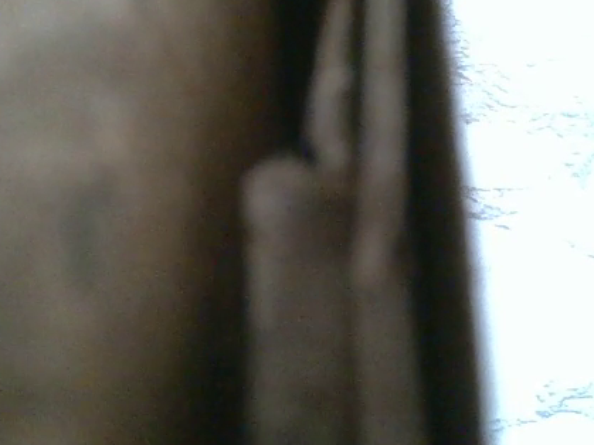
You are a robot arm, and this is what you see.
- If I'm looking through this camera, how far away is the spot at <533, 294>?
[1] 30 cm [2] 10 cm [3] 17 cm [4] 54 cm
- [3] 17 cm
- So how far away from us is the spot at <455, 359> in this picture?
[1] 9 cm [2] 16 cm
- [2] 16 cm
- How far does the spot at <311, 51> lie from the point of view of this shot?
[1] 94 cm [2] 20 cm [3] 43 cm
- [2] 20 cm
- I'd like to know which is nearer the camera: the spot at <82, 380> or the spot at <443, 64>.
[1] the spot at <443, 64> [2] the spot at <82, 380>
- [2] the spot at <82, 380>
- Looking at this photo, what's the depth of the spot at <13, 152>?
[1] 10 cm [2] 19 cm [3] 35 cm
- [2] 19 cm
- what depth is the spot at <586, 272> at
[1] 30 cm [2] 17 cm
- [2] 17 cm
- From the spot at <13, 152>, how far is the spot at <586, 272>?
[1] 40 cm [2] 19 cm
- [2] 19 cm
